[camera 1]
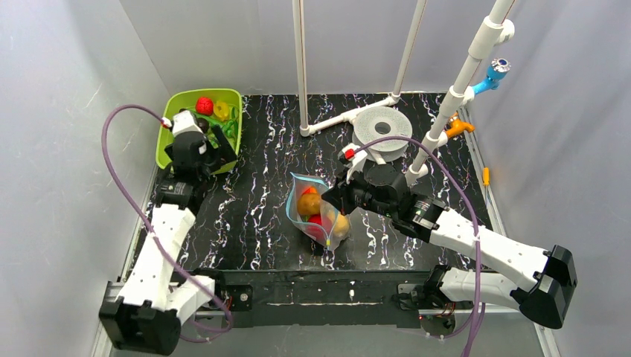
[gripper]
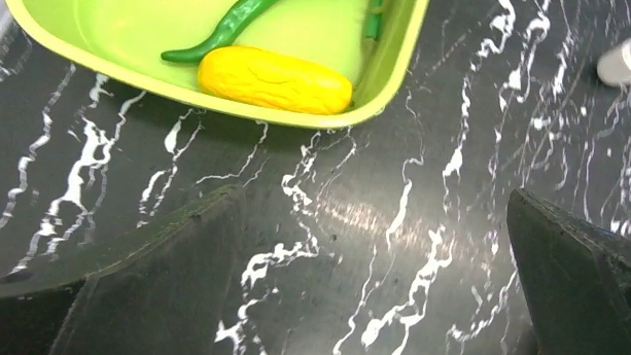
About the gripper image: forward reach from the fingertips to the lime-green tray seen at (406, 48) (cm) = 18.6
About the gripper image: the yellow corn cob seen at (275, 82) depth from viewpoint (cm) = 33.7
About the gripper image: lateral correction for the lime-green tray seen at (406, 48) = right
